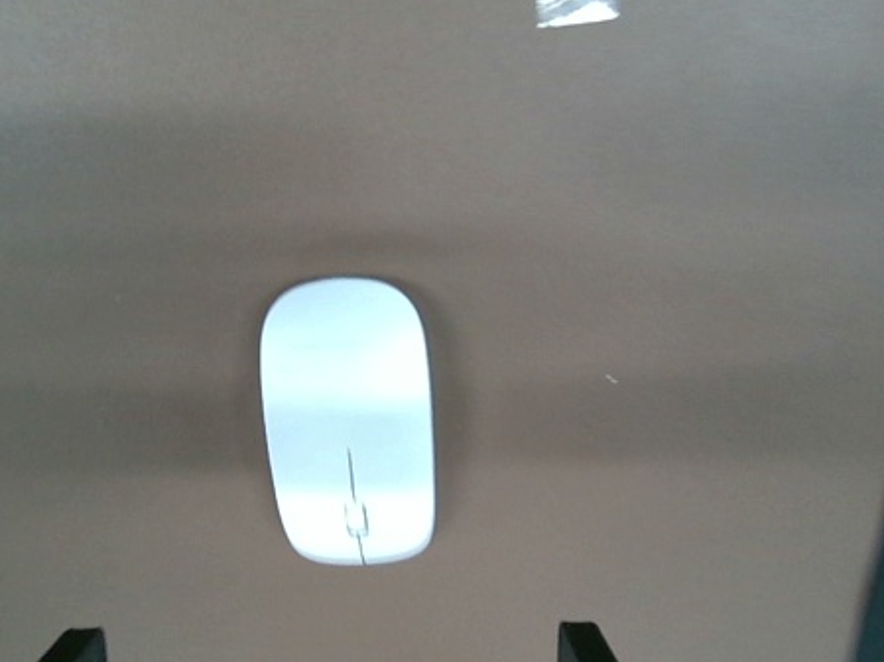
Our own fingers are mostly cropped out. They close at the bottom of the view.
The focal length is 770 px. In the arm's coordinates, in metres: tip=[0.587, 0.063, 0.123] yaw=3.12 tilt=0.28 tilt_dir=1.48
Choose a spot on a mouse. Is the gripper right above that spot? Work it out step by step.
Mouse: pixel (345, 357)
Going straight down, the gripper lands at: (360, 409)
Error right in the image ≈ -0.004 m
Error up in the image ≈ 0.020 m
Image right, in the arm's axes = (cos(yaw), sin(yaw)) = (cos(3.12), sin(3.12)) = (-1.000, 0.022)
Image up, in the arm's axes = (-sin(yaw), cos(yaw)) = (-0.022, -1.000)
Move = error right * image right + error up * image up = -0.004 * (-1.000, 0.022) + 0.020 * (-0.022, -1.000) = (0.004, -0.020) m
Goal = tip + move = (0.587, 0.063) + (0.004, -0.020) = (0.591, 0.043) m
Distance to move = sqrt(0.004^2 + (-0.020)^2) = 0.02040 m
Lined up (within 0.02 m)? 0.02040 >= 0.02, so no
